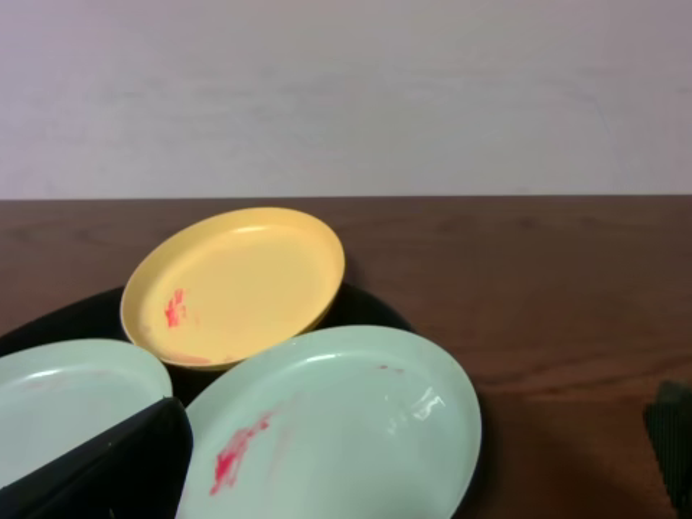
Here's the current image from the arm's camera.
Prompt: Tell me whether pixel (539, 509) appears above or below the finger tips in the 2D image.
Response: Pixel (539, 509) appears below the finger tips in the 2D image.

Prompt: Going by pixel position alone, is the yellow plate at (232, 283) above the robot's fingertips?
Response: Yes.

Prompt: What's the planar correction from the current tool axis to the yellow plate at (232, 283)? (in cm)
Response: Move the gripper 15.4 centimeters left and 11.9 centimeters down.

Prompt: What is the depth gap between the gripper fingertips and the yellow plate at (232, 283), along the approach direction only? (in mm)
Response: I'd say 289 millimeters.

